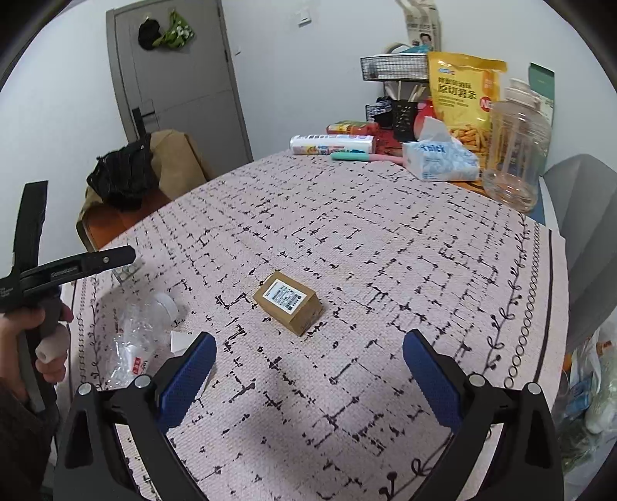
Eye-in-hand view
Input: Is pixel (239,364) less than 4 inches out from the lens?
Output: no
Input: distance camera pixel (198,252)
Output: 11.6 inches
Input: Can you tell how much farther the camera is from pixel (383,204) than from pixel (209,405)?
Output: 6.9 inches
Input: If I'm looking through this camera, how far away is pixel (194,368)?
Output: 3.4 inches
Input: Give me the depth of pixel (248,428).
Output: 5.2 inches
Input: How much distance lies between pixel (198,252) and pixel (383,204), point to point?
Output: 10.4 inches
